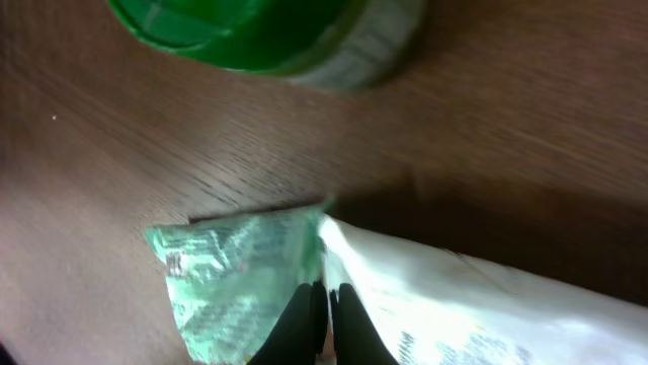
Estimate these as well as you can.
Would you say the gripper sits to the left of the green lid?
no

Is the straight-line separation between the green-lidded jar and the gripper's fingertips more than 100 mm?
no

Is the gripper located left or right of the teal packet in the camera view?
right

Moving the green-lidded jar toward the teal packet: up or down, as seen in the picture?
down

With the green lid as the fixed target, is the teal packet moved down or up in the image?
up

